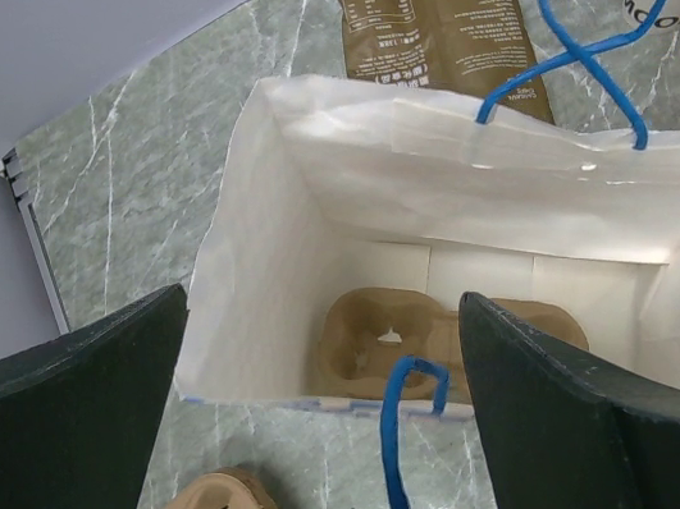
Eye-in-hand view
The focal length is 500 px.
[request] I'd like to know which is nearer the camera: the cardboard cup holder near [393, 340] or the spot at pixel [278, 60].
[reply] cardboard cup holder near [393, 340]
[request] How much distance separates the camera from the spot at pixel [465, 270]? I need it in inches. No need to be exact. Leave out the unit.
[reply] 19
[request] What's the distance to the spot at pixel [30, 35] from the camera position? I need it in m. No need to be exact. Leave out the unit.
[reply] 0.51
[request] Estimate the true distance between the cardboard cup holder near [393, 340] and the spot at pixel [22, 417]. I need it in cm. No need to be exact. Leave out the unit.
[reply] 40
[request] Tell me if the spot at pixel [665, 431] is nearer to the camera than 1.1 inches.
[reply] no
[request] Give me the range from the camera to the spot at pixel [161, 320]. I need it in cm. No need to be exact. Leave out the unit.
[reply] 13
